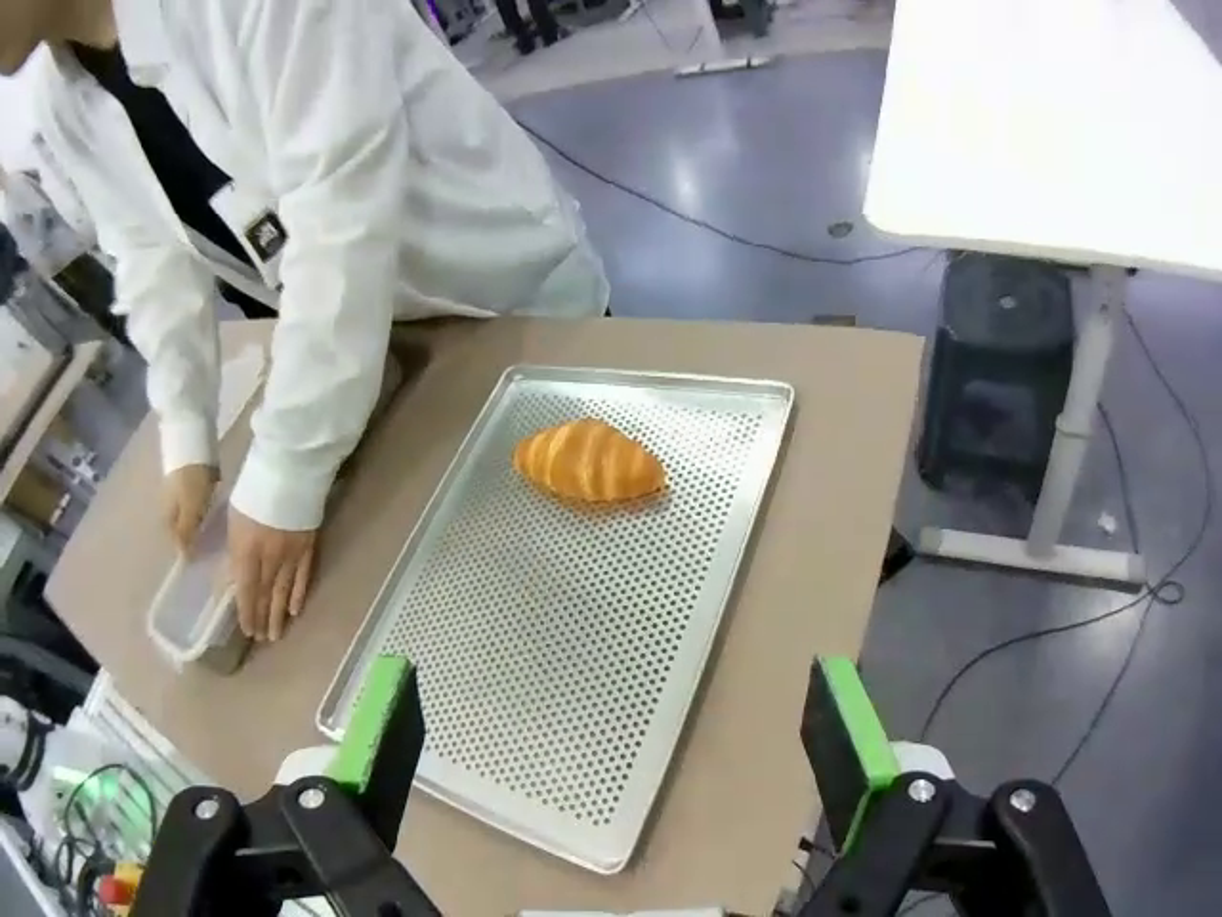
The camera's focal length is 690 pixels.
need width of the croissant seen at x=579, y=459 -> 3 inches.
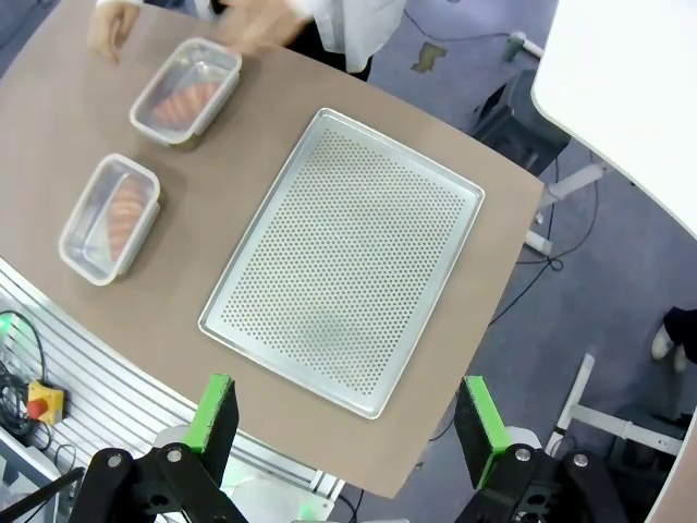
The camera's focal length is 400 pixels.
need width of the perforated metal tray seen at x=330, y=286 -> 12 inches.
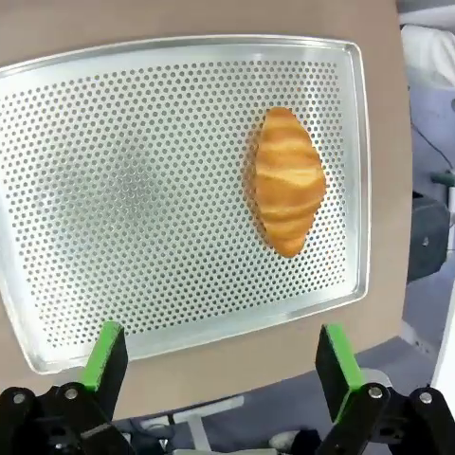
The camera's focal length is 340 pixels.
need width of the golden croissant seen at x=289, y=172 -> 3 inches.
